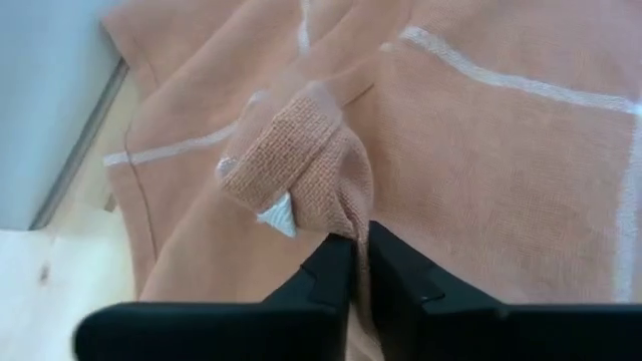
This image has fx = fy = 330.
Depth ordering question: the point at <45, 270> in front of the point at <313, 196> relative to the camera? True or false?

False.

Is the camera more than 6 inches away from the point at <51, 129>? True or false?

True.

Report the depth value at the point at <216, 70>.

Its depth is about 8.7 inches.

Estimate the distance between the camera and the point at <77, 163>.

Roughly 9.9 inches from the viewpoint.

hey which is further back, the point at <55, 19> or the point at <335, 231>

The point at <55, 19>.

